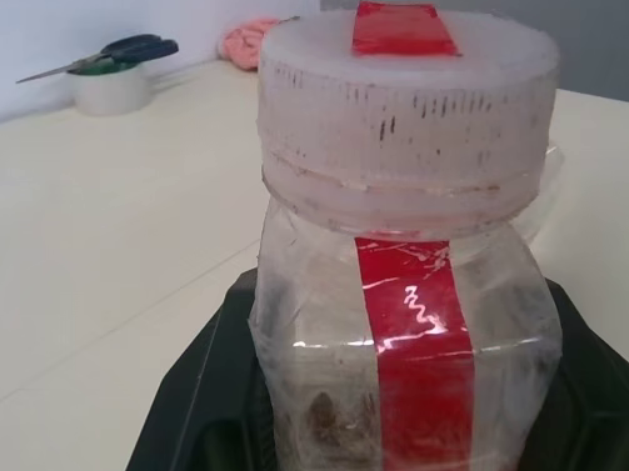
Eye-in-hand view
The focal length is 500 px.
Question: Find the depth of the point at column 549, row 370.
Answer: 0.061 m

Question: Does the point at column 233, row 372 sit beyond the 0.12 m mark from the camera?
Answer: Nope

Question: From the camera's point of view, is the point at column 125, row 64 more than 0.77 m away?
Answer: Nope

